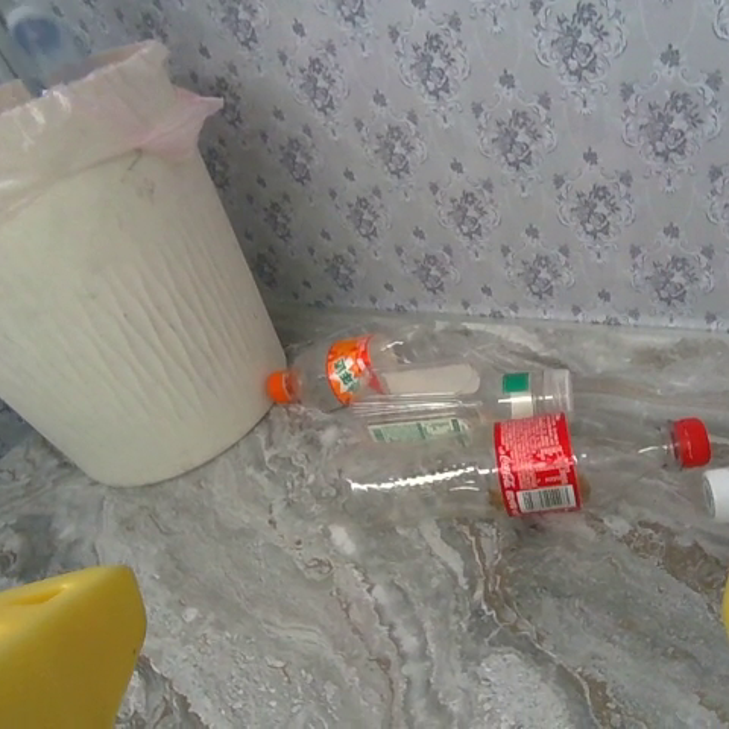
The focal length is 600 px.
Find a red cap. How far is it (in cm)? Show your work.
Pixel: (690, 432)
Endpoints: (688, 417), (697, 466)
Size in pixels = sqrt((697 - 688)**2 + (466 - 417)**2) = 50 px
True size ~ 3.0 cm
Distance = focal length * true size / size in pixels = 600 * 3.0 / 50 = 36.0 cm
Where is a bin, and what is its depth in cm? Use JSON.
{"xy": [102, 304], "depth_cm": 41.2}
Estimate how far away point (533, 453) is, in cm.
35.7
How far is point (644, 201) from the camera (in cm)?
46.0
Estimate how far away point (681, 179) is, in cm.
43.8
